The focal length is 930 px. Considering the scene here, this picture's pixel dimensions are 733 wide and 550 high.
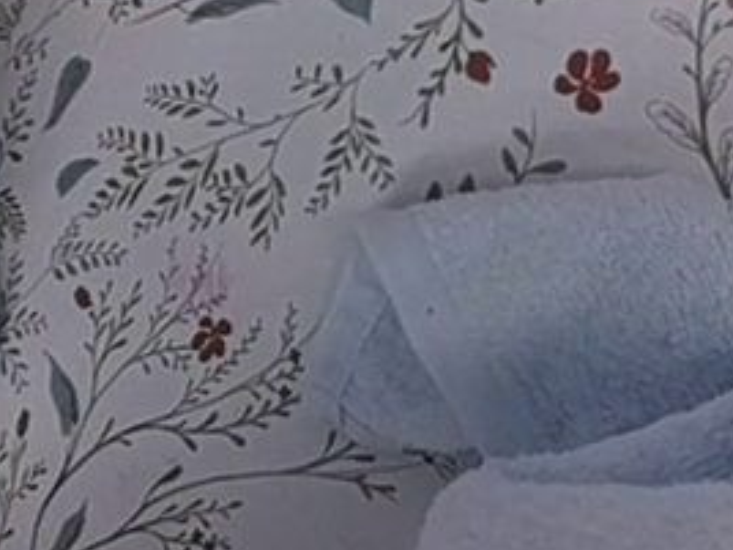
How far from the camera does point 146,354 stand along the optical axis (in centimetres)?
28.0

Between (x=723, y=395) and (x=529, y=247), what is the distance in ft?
0.171

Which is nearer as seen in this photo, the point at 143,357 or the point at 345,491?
the point at 345,491

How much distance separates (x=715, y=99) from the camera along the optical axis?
19.8 cm

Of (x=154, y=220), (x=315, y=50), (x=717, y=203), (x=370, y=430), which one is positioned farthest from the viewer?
(x=154, y=220)

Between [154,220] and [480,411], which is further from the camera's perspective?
[154,220]

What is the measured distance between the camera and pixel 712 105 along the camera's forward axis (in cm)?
19.9

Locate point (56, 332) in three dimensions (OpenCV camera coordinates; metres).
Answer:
(-0.107, 0.020, 0.309)

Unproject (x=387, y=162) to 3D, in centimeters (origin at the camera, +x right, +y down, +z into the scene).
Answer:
(0.5, -3.0, 24.6)

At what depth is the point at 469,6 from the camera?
0.799 feet

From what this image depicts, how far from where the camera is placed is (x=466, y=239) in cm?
19.6

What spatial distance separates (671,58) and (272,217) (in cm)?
11.9

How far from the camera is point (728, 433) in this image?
6.02 inches

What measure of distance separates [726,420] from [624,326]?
1.29 inches

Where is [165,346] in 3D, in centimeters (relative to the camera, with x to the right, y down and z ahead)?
(-6.1, 2.2, 27.7)

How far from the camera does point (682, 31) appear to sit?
206 mm

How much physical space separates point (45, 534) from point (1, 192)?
0.445 ft

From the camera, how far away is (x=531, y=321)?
7.46 inches

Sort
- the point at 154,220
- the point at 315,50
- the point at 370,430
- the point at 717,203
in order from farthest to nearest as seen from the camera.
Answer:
1. the point at 154,220
2. the point at 315,50
3. the point at 370,430
4. the point at 717,203

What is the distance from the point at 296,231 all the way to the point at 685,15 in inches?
4.66

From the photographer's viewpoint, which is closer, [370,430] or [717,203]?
[717,203]

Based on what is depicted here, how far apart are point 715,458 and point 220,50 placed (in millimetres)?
208

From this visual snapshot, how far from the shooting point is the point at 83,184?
318 millimetres
